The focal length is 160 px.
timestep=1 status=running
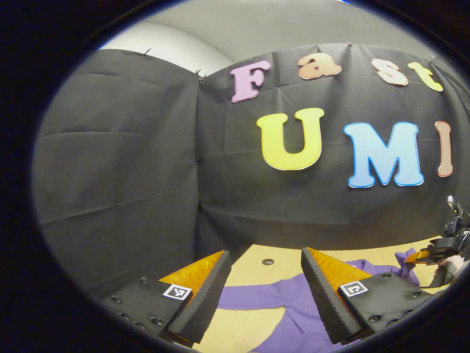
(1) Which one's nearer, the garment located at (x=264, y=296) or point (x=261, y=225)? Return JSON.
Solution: {"estimate": "garment located at (x=264, y=296)"}
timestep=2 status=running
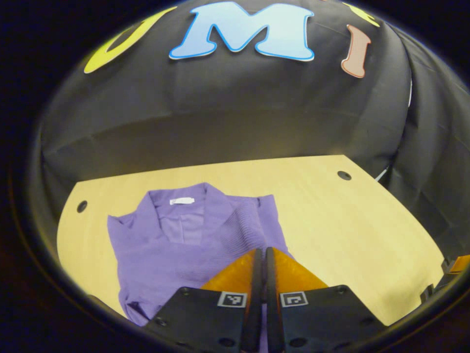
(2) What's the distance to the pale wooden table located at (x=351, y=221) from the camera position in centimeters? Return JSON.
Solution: {"estimate_cm": 27.7}
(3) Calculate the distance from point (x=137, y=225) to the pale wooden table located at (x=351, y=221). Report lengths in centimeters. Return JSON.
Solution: {"estimate_cm": 47.6}
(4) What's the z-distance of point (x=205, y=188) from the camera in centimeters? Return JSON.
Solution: {"estimate_cm": 34.9}
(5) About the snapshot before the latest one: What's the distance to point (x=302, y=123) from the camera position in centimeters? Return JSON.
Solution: {"estimate_cm": 75.4}
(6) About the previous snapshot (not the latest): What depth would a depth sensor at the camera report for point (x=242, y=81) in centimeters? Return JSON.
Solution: {"estimate_cm": 102.0}
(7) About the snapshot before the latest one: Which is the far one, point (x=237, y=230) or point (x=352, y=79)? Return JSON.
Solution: {"estimate": "point (x=237, y=230)"}
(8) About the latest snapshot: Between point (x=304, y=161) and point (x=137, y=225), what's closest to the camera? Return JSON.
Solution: {"estimate": "point (x=137, y=225)"}
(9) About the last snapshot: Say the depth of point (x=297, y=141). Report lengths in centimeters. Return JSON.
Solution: {"estimate_cm": 47.4}
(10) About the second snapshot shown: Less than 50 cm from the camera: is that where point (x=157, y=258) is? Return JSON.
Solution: {"estimate": true}
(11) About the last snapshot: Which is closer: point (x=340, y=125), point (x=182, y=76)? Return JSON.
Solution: {"estimate": "point (x=182, y=76)"}
